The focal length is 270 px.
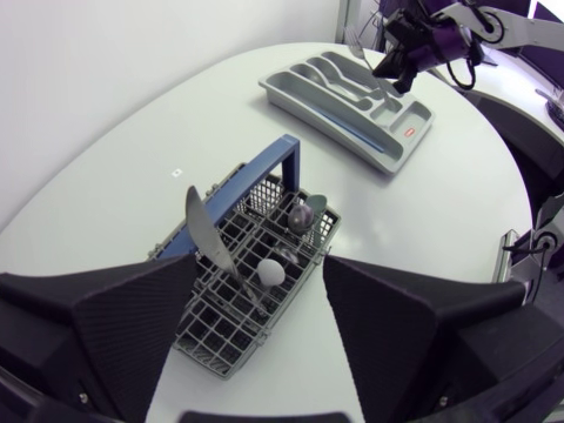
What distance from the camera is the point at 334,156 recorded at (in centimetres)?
50.9

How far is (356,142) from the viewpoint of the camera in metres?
0.47

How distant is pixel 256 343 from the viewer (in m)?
0.23

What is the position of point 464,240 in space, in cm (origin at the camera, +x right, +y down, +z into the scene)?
(34.9, 6.1, 42.0)

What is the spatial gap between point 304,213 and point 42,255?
1.668ft

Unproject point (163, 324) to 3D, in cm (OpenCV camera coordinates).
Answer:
(-3.8, 3.8, 7.7)

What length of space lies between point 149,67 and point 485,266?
883mm

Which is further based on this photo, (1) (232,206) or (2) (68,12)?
(2) (68,12)

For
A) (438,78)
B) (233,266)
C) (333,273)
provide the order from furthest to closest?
(438,78)
(233,266)
(333,273)

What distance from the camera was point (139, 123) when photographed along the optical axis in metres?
0.55

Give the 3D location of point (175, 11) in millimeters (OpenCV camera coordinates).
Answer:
(-263, -504, 492)

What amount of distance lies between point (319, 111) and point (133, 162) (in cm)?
42.9

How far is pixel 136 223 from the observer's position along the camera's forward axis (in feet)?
1.37

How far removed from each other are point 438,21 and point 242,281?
40.6cm

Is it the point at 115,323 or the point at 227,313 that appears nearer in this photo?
the point at 115,323

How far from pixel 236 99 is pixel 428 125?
469 mm

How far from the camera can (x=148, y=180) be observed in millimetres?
466

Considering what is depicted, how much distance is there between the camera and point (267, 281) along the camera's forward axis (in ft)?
0.79

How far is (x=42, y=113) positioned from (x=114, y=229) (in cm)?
32.5

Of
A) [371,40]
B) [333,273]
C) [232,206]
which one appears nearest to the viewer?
[333,273]

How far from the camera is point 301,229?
281mm

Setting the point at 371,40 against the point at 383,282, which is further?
the point at 371,40

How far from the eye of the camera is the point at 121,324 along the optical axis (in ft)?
0.18
